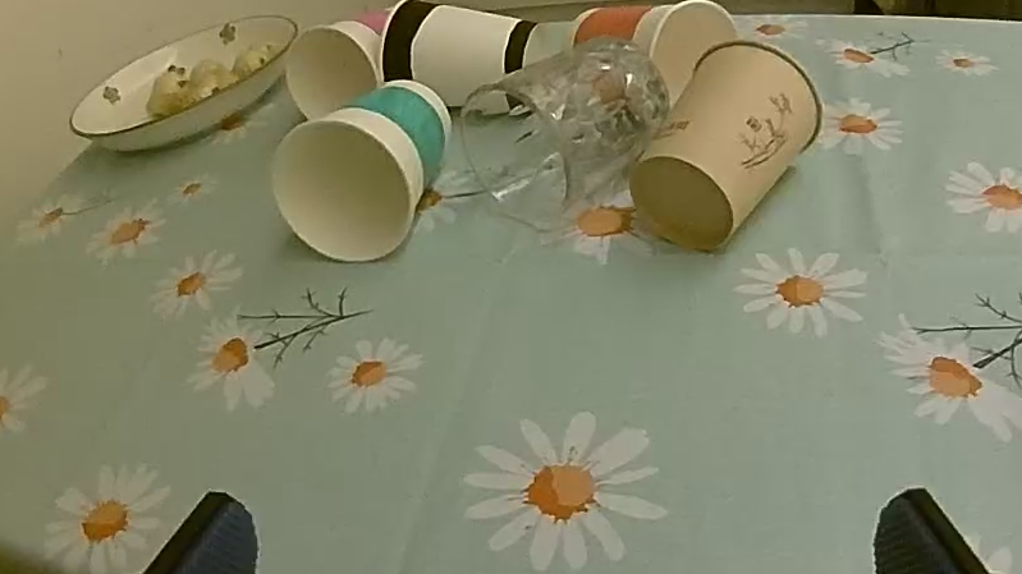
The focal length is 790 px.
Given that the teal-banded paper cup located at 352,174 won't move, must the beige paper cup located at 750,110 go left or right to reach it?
left

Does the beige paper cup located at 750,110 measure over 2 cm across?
yes

